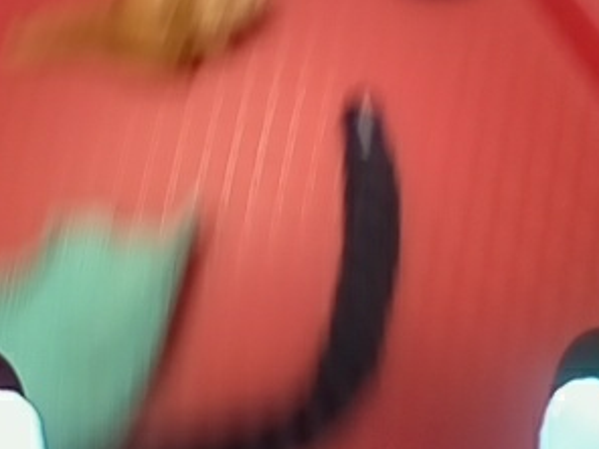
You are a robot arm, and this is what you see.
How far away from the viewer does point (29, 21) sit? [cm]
21.0

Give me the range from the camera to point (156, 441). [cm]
20.2

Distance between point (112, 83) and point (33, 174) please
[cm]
3.8

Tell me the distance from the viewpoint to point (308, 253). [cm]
20.8

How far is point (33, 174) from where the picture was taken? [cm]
20.7

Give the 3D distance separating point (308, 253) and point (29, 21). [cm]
11.9

